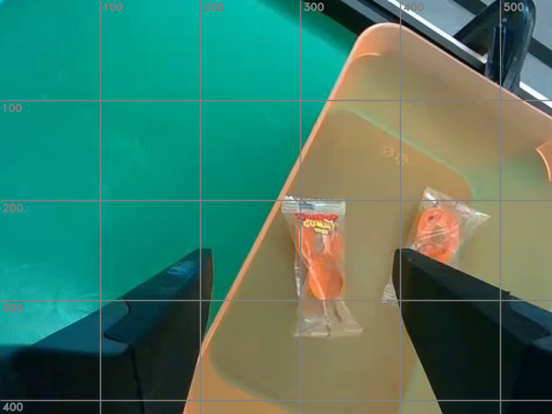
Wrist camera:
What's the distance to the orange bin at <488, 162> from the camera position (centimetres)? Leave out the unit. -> 21.7
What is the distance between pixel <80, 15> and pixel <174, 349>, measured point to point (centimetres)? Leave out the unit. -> 21.0
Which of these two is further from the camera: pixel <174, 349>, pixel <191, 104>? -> pixel <191, 104>
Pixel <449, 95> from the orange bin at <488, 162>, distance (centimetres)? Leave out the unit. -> 5.5
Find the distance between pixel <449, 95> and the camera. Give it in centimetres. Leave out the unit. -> 18.9
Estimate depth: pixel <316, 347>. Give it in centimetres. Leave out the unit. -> 20.2
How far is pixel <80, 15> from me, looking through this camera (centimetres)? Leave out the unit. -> 21.0
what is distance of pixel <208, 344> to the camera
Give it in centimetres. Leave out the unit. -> 19.0
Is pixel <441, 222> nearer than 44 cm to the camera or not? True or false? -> true
